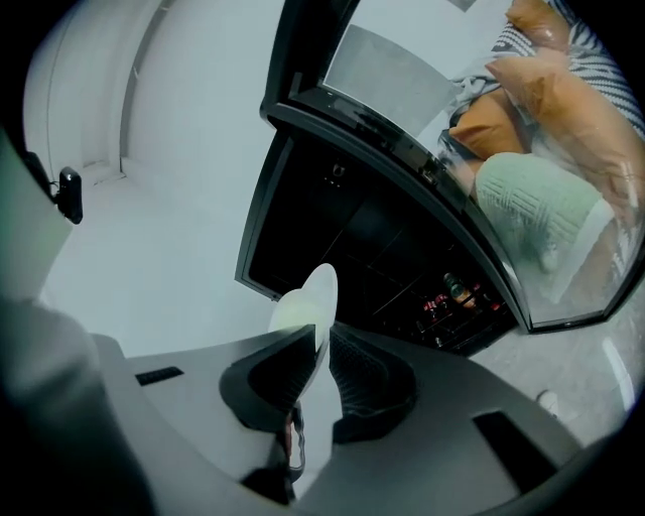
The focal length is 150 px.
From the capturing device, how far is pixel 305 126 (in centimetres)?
12.3

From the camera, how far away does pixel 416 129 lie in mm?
109

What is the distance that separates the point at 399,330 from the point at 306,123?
575 millimetres

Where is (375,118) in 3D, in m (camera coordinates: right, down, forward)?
(0.050, -0.129, 0.112)

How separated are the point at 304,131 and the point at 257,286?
32.8cm

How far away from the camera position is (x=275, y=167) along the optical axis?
0.20 metres

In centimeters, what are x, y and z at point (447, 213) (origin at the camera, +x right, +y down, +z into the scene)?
(14.5, -4.7, 14.4)

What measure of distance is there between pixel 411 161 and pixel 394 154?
0.065ft

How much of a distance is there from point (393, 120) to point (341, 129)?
52 millimetres

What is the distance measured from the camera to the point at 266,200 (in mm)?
227

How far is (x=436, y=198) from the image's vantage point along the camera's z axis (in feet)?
0.46

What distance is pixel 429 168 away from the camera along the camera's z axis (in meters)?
0.13

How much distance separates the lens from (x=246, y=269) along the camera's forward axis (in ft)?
1.04

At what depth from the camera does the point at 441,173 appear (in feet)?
0.42

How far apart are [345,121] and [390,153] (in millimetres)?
54

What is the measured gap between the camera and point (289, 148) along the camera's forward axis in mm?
181

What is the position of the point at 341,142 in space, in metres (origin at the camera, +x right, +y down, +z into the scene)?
(0.018, -0.107, 0.127)
